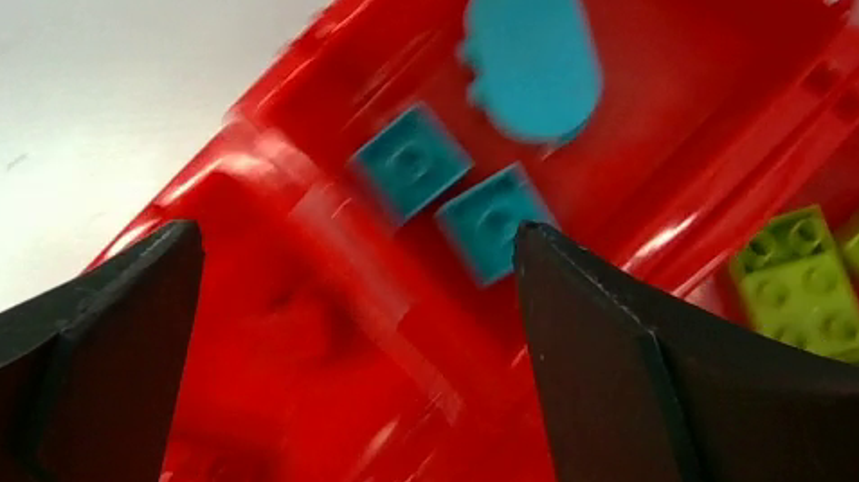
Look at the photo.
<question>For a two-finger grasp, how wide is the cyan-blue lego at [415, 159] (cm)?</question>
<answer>3.3 cm</answer>
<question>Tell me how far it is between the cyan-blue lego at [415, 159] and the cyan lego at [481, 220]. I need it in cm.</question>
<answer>3.2 cm</answer>
